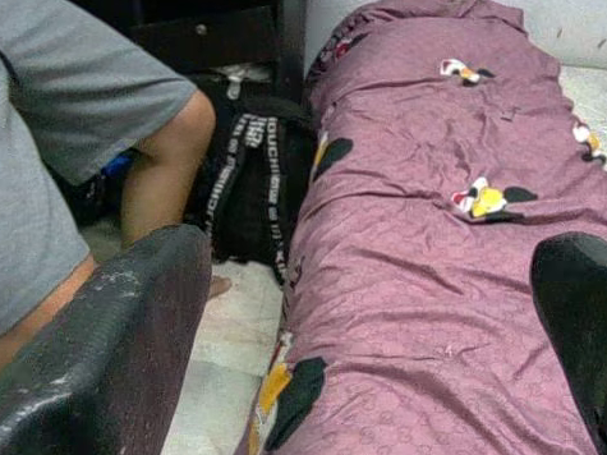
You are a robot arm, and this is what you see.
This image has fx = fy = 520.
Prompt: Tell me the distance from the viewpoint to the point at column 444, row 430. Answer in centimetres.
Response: 44.5 centimetres

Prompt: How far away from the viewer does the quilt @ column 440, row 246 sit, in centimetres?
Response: 65.1 centimetres

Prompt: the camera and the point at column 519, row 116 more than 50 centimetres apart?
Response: yes

